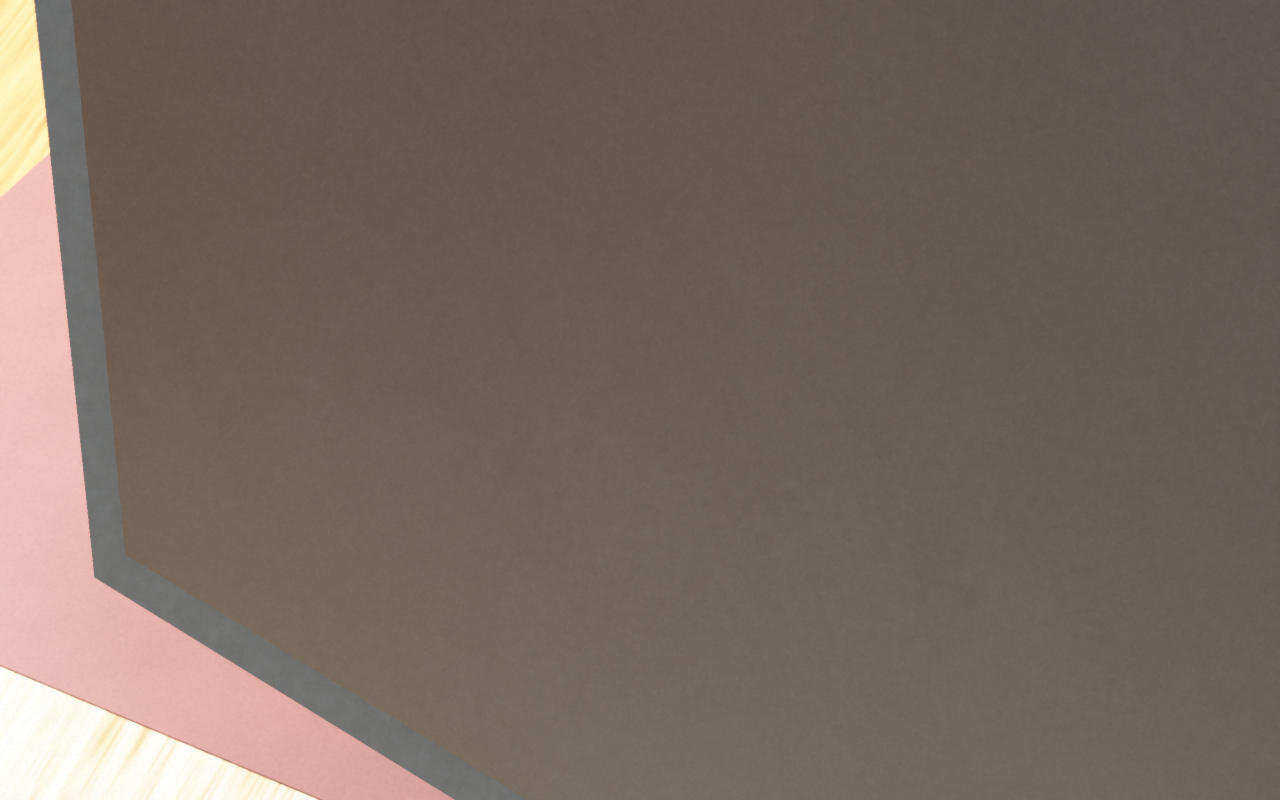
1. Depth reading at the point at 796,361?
Roughly 0.562 m from the viewpoint.
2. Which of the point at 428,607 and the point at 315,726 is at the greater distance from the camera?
The point at 315,726 is more distant.
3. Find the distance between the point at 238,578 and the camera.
It's about 0.684 m away.
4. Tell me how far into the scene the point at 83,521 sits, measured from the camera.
The point at 83,521 sits about 0.911 m away.
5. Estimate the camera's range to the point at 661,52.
Looks like 0.548 m.
